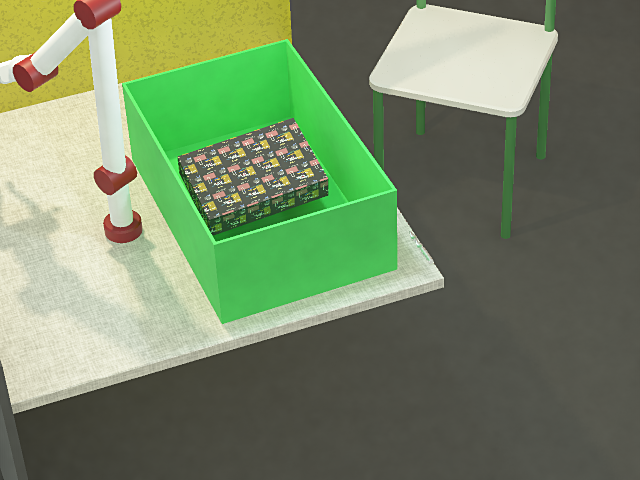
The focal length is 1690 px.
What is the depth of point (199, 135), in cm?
394.4
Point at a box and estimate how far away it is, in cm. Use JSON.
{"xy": [252, 176], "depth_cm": 366.3}
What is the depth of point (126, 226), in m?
3.689
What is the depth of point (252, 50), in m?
3.853
